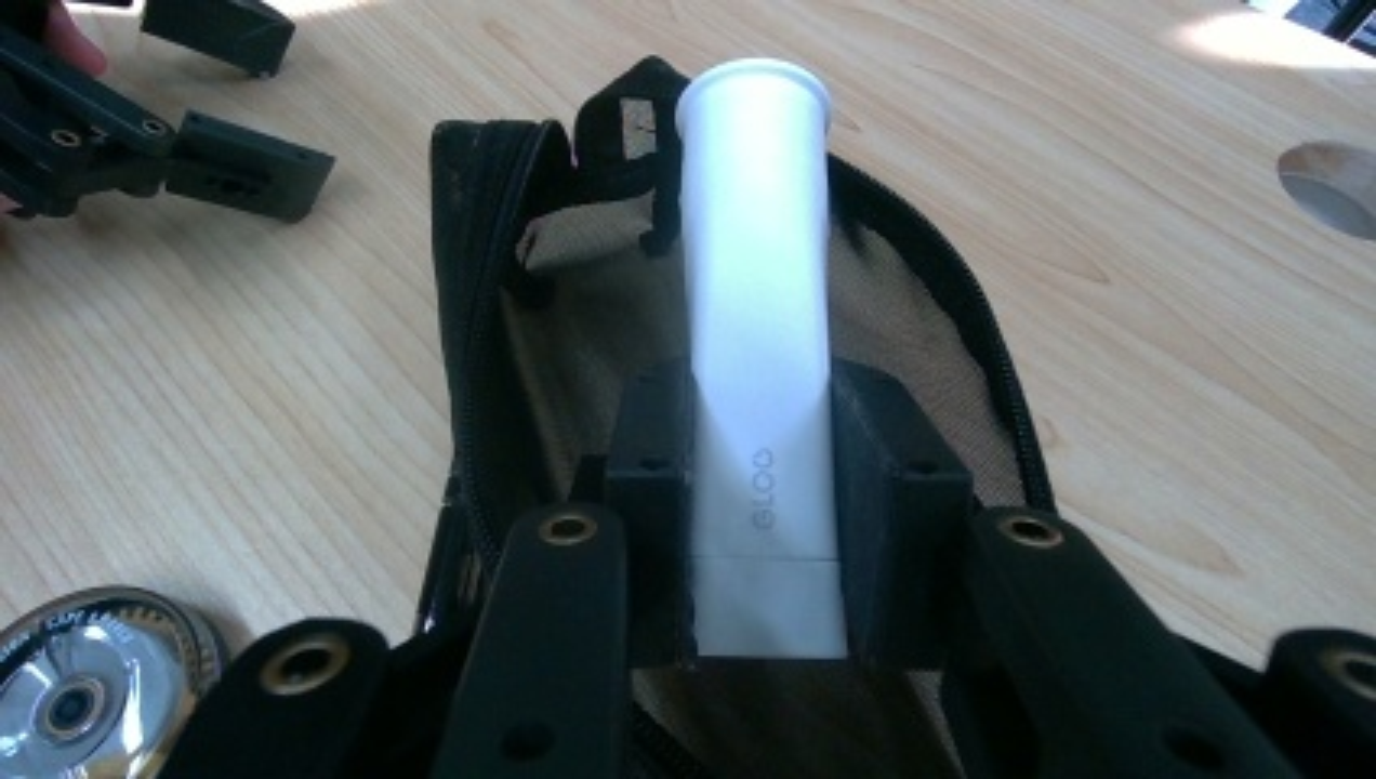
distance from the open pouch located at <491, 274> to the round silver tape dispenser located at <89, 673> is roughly five inches
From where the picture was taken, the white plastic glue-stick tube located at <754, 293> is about four inches away.
